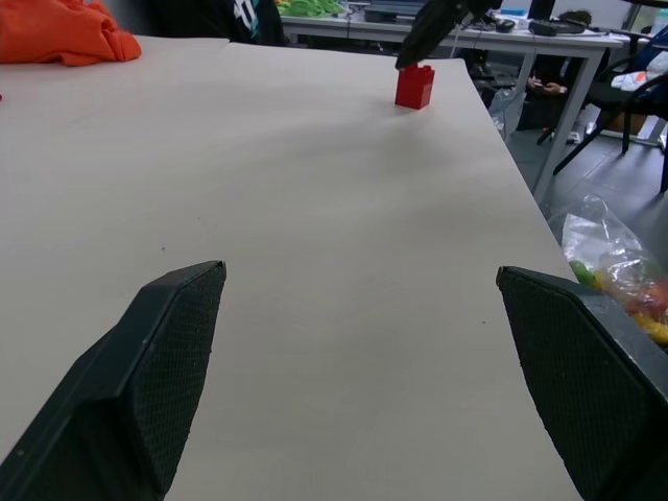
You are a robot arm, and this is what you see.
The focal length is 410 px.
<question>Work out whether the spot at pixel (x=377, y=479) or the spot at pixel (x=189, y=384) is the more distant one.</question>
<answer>The spot at pixel (x=377, y=479), by depth.</answer>
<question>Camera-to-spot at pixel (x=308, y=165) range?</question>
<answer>Its depth is about 321 mm.</answer>
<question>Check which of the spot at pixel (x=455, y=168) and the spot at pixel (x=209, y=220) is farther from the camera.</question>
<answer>The spot at pixel (x=455, y=168) is more distant.</answer>
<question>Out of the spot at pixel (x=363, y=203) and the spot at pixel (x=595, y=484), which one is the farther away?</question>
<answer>The spot at pixel (x=363, y=203) sits farther back.</answer>
